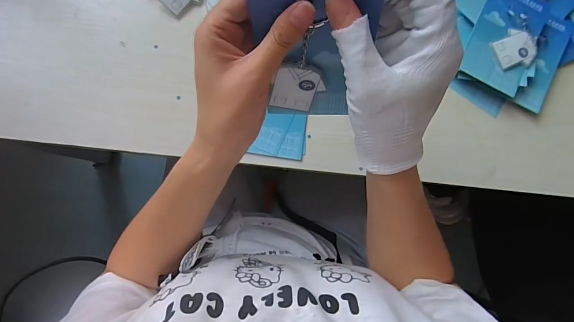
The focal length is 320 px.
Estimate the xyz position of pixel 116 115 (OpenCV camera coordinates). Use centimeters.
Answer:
(-19.5, -5.2, 35.5)

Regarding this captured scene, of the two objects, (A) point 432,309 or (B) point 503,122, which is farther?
(B) point 503,122

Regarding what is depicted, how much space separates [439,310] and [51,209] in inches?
48.15

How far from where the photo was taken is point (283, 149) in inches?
14.70

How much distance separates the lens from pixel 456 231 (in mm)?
961

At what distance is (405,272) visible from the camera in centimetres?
32.9

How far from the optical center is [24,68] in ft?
1.152

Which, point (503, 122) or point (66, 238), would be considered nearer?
point (503, 122)

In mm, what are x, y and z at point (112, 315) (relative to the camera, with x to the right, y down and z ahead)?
(-141, 124, 258)

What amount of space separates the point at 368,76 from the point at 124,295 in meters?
0.274

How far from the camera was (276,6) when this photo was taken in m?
0.188

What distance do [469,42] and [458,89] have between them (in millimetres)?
57

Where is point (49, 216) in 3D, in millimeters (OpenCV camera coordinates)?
(-815, 191, 1075)

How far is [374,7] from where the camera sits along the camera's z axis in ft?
0.606

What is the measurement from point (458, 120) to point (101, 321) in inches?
17.14

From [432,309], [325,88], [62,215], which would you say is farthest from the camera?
[62,215]

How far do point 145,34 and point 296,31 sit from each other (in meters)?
0.255

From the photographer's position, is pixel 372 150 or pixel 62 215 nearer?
pixel 372 150

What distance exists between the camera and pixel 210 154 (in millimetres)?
223

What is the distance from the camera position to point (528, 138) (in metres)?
0.431

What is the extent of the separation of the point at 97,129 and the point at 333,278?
0.296 meters

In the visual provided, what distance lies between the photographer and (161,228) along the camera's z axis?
0.278 metres

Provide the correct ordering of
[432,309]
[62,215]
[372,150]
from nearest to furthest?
1. [372,150]
2. [432,309]
3. [62,215]
